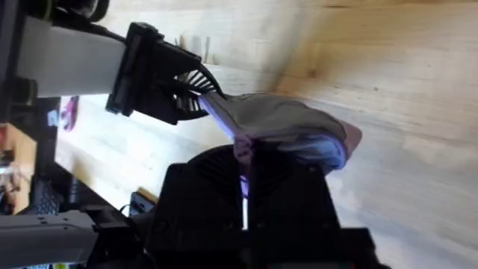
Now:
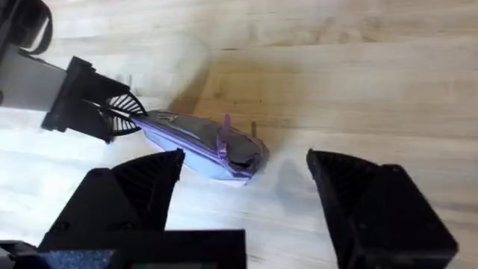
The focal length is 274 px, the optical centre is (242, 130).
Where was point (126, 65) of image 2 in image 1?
[203, 24]
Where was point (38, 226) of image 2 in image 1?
[125, 183]
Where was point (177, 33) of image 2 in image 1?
out of view
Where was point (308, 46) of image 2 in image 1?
[472, 4]
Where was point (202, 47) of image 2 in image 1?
[296, 3]
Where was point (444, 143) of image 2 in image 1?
out of view
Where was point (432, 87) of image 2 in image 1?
out of view
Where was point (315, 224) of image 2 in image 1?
out of view
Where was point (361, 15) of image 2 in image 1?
out of view
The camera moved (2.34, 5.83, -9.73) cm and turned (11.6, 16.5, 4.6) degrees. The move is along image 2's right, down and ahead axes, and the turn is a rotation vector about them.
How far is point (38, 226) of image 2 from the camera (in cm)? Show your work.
Same point in image 1: (125, 183)
Lens distortion: small
With the camera's turn undone = (125, 183) rotated by (-11.6, -16.5, -4.6) degrees = (9, 278)
Parallax in y = 278 - 226 = 52 px
Pixels from centre = 278 - 130 = 148 px
Depth = (focal length · move down - pixels from centre · move ahead) / parallax = (274 · 5.83 - 148 · (-9.73)) / 52 = (1597.42 - (-1440.04)) / 52 = 3037.46 / 52 = 58.4 cm
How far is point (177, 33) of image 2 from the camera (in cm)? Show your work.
Same point in image 1: out of view, so can't triangulate
Estimated depth ≈ 53.2 cm
